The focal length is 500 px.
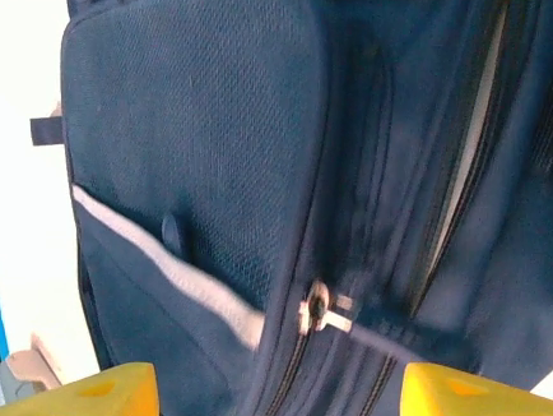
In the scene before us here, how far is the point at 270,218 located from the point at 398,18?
65 millimetres

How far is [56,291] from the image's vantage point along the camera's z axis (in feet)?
1.674

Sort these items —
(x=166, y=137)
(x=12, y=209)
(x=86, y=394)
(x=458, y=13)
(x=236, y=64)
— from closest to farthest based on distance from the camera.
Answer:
(x=86, y=394), (x=458, y=13), (x=236, y=64), (x=166, y=137), (x=12, y=209)

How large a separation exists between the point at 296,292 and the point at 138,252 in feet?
0.296

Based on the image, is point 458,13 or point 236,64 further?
point 236,64

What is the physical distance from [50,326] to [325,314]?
0.478 m

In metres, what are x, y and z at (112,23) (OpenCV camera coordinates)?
(-0.069, -0.077, 0.207)

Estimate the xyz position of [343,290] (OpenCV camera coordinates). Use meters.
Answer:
(0.019, 0.024, 0.146)

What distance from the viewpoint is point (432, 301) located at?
13.7 centimetres

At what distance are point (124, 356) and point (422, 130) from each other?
0.169 m

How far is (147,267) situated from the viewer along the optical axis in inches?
7.98

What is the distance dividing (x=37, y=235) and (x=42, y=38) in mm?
201

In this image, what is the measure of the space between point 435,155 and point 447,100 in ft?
0.046

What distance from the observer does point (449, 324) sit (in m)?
0.138

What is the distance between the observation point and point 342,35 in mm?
131

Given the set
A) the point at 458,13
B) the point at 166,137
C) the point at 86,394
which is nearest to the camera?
the point at 86,394

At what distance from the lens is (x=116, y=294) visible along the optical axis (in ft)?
0.758

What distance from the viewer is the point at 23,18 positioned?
0.475m

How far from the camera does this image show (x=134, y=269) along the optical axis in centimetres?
21.3

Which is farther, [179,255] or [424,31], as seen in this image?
[179,255]

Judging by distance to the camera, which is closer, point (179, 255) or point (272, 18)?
point (272, 18)

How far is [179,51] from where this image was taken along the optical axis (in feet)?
0.563

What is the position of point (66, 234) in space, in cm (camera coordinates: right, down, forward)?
(-20.1, 2.5, 47.5)
